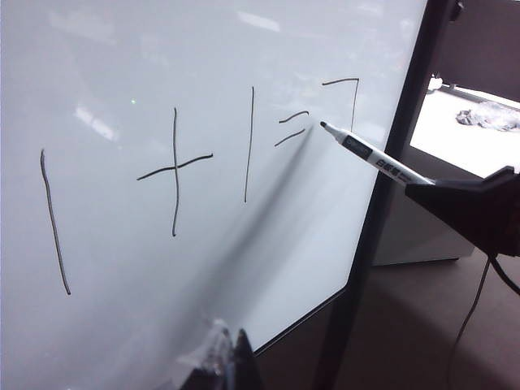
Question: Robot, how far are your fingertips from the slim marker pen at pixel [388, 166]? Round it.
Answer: 0.28 meters

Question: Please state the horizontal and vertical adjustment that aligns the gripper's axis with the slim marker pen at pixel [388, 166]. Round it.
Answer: right 0.12 meters / down 0.06 meters

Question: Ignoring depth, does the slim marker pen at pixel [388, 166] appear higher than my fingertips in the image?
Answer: yes

